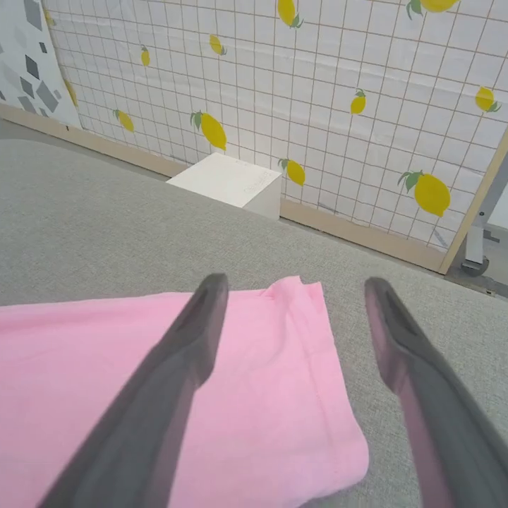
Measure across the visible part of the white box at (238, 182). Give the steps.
Physical size ~ 25.1 cm
Edge pixels: (190, 166), (280, 197)
Size in the image = sqrt((280 - 190)**2 + (197 - 166)**2) = 95 px
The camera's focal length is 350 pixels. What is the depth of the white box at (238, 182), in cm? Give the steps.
Depth = focal length * physical size / size in the image = 350 * 25.1 / 95 = 92.5 cm
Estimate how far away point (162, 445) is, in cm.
6.5
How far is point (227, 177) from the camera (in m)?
0.900
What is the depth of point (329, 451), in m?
0.196
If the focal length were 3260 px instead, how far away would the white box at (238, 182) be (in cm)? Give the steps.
Depth = focal length * physical size / size in the image = 3260 * 25.1 / 95 = 861.3 cm
